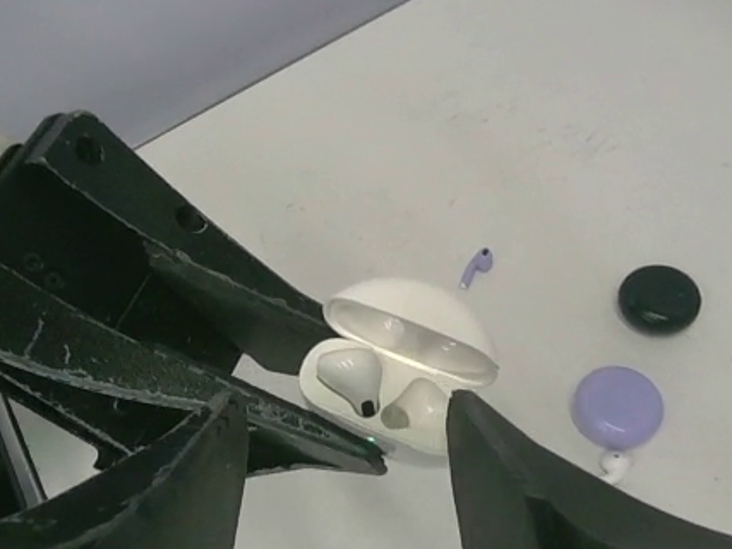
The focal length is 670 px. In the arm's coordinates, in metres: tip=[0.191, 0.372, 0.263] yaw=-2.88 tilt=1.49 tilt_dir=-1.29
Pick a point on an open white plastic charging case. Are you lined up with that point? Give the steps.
Open white plastic charging case: pixel (395, 359)
Going straight down, the gripper lands at: (369, 466)
Error right in the image: about 0.009 m
Error up in the image: about 0.019 m
Image right, in the arm's axes = (cos(yaw), sin(yaw)) = (cos(-2.88), sin(-2.88)) = (-0.966, -0.259)
Image up, in the arm's axes = (-sin(yaw), cos(yaw)) = (0.259, -0.966)
Move = error right * image right + error up * image up = 0.009 * (-0.966, -0.259) + 0.019 * (0.259, -0.966) = (-0.004, -0.021) m
Goal = tip + move = (0.191, 0.372) + (-0.004, -0.021) = (0.187, 0.351) m
Length of the move = sqrt((-0.004)^2 + (-0.021)^2) = 0.021 m
Lined up (within 0.02 m)? 0.021 >= 0.02, so no
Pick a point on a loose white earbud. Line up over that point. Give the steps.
Loose white earbud: pixel (612, 464)
Going straight down, the gripper lands at: (369, 466)
Error right in the image: about 0.110 m
Error up in the image: about 0.081 m
Image right, in the arm's axes = (cos(yaw), sin(yaw)) = (cos(-2.88), sin(-2.88)) = (-0.966, -0.259)
Image up, in the arm's axes = (-sin(yaw), cos(yaw)) = (0.259, -0.966)
Move = error right * image right + error up * image up = 0.110 * (-0.966, -0.259) + 0.081 * (0.259, -0.966) = (-0.085, -0.107) m
Goal = tip + move = (0.191, 0.372) + (-0.085, -0.107) = (0.106, 0.265) m
Length of the move = sqrt((-0.085)^2 + (-0.107)^2) = 0.137 m
Lined up before the move (within 0.02 m)? 0.137 >= 0.02, so no
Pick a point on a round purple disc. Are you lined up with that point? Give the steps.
Round purple disc: pixel (618, 404)
Going straight down, the gripper lands at: (369, 466)
Error right in the image: about 0.117 m
Error up in the image: about 0.112 m
Image right, in the arm's axes = (cos(yaw), sin(yaw)) = (cos(-2.88), sin(-2.88)) = (-0.966, -0.259)
Image up, in the arm's axes = (-sin(yaw), cos(yaw)) = (0.259, -0.966)
Move = error right * image right + error up * image up = 0.117 * (-0.966, -0.259) + 0.112 * (0.259, -0.966) = (-0.084, -0.138) m
Goal = tip + move = (0.191, 0.372) + (-0.084, -0.138) = (0.107, 0.234) m
Length of the move = sqrt((-0.084)^2 + (-0.138)^2) = 0.162 m
Lined up (within 0.02 m)? 0.162 >= 0.02, so no
